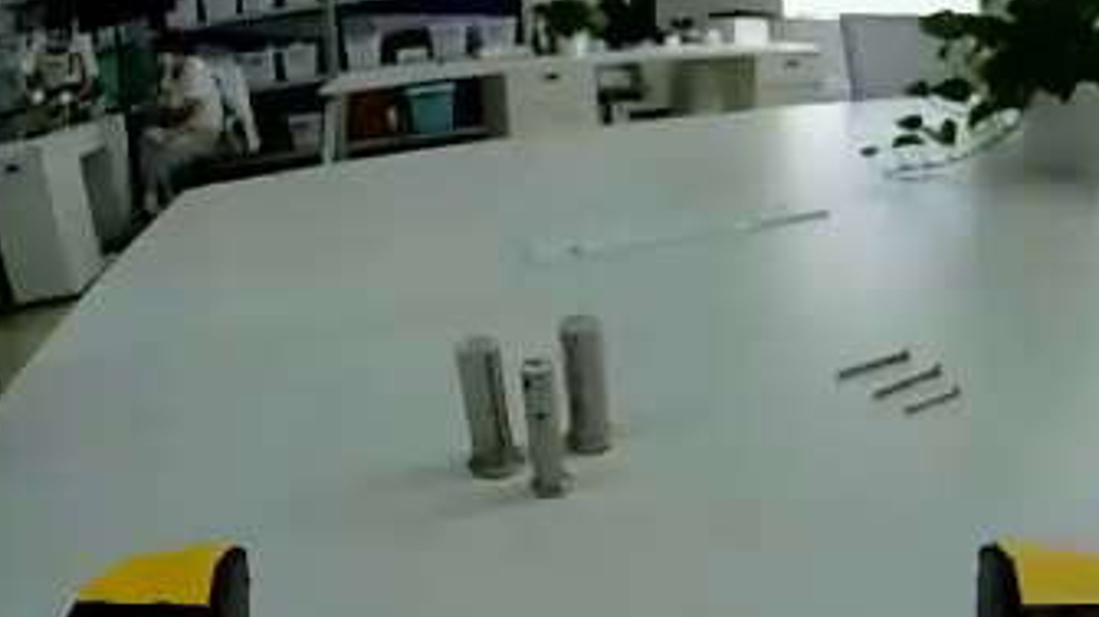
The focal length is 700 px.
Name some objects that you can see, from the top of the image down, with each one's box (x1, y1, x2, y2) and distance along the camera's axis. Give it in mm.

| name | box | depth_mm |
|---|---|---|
| metal cylinder | [558, 315, 613, 456] | 305 |
| metal cylinder | [456, 335, 522, 479] | 305 |
| metal cylinder | [522, 358, 571, 496] | 293 |

